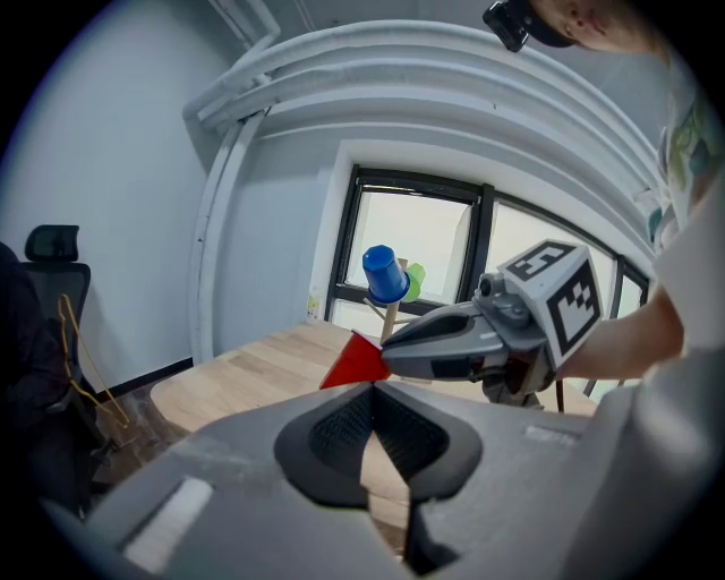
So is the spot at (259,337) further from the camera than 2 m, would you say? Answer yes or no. no
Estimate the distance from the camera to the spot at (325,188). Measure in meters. 0.829
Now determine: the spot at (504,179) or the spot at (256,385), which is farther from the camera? spot at (504,179)
